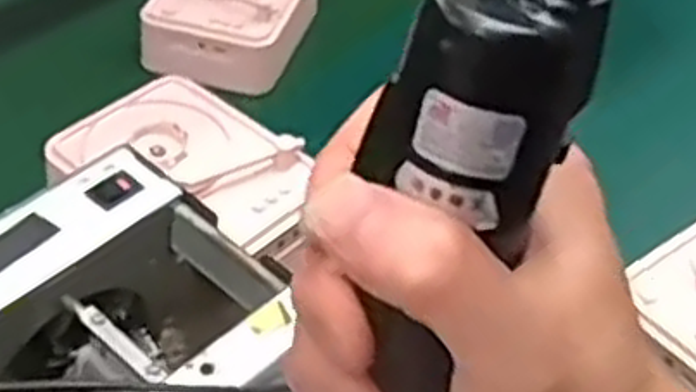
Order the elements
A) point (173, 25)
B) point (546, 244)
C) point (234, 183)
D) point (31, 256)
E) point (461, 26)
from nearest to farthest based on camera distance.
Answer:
point (461, 26), point (546, 244), point (31, 256), point (234, 183), point (173, 25)

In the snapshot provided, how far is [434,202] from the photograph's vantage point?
0.780 ft

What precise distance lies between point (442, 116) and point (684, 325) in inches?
14.51

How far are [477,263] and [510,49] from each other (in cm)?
4.5

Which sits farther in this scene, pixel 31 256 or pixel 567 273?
pixel 31 256

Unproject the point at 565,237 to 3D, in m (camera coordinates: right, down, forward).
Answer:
(0.051, 0.010, 0.264)

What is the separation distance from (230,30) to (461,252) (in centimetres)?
51.4

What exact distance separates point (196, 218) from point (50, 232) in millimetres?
58

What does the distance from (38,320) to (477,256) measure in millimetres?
236

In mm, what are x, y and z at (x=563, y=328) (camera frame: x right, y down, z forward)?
(48, 30, 251)

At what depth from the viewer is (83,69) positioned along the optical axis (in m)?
0.979

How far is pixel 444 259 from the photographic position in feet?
0.748

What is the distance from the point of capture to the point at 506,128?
0.737 feet

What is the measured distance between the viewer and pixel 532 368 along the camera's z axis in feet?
0.790

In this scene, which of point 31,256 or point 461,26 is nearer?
point 461,26

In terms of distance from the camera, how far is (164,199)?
42.7cm

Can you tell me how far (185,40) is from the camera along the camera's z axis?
2.348ft

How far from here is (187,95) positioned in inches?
22.32

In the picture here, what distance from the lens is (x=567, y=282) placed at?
260 mm

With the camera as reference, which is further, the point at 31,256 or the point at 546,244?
the point at 31,256

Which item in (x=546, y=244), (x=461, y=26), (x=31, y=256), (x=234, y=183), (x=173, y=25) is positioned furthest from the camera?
(x=173, y=25)

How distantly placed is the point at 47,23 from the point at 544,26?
0.816 meters

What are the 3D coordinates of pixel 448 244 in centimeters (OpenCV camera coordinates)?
(2.0, 1.0, 22.8)
